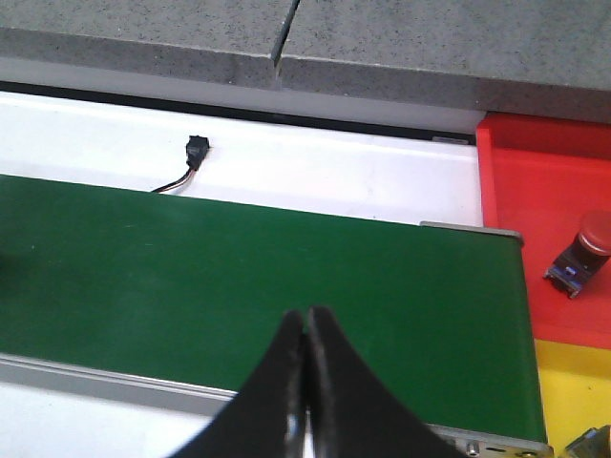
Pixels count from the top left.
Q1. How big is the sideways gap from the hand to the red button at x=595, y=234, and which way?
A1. 8.5 in to the right

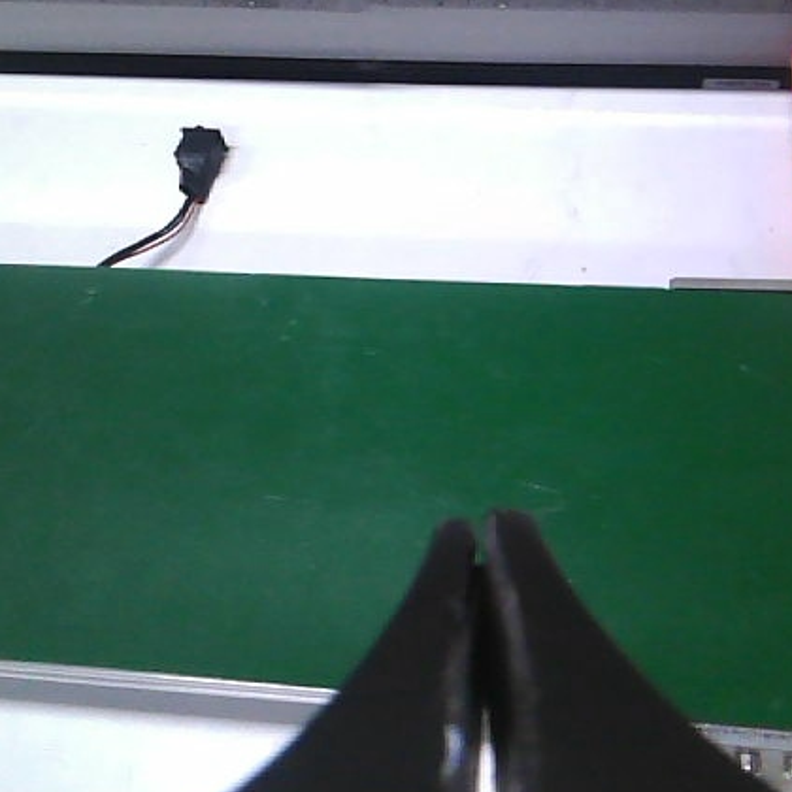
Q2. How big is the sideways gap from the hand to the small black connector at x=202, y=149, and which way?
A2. 5.6 in to the left

